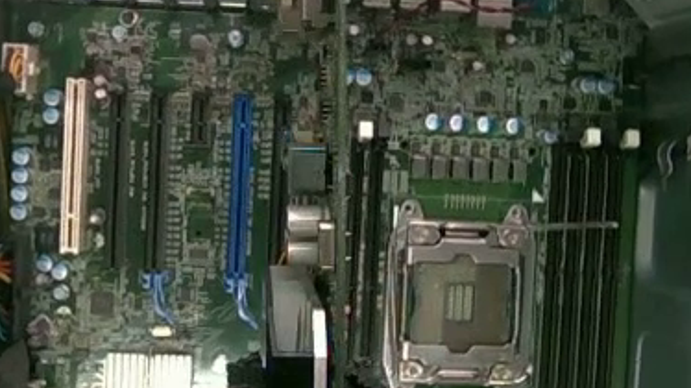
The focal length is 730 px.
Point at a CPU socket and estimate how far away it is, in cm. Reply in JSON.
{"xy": [459, 300], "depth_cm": 37.2}
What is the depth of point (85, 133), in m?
0.359
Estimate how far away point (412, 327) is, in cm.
37.1
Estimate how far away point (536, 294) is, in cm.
37.4
